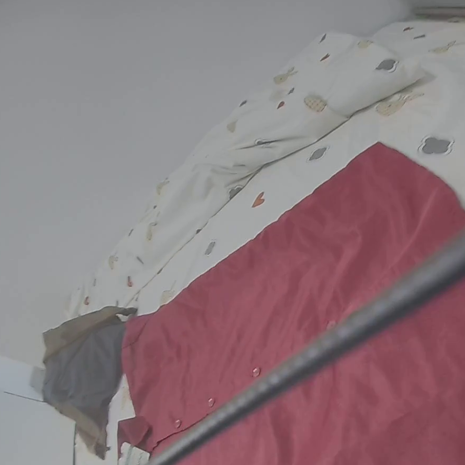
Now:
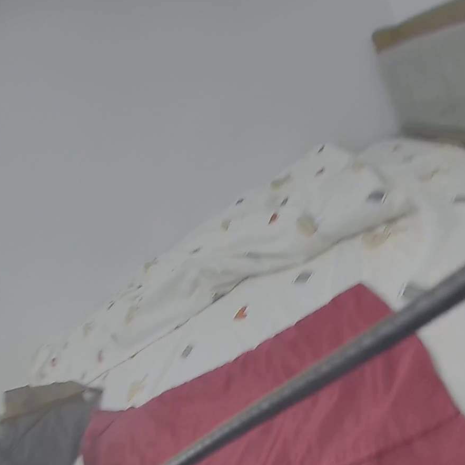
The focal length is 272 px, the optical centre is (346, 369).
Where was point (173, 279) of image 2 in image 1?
[187, 185]
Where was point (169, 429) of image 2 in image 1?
[200, 316]
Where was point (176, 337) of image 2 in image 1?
[198, 240]
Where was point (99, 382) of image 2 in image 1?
[133, 303]
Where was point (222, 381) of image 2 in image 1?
[246, 259]
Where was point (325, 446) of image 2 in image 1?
[351, 292]
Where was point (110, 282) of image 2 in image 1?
[125, 212]
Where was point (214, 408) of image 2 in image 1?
[240, 286]
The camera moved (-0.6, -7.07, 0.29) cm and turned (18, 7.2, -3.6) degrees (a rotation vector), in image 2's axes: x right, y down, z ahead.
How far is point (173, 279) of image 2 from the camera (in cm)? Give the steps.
Same point in image 1: (187, 185)
Lens distortion: too large to triangulate
Depth by eye ≈ 57.5 cm
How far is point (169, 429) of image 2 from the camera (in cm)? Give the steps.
Same point in image 1: (200, 316)
Lens distortion: too large to triangulate
Depth by eye ≈ 37.2 cm
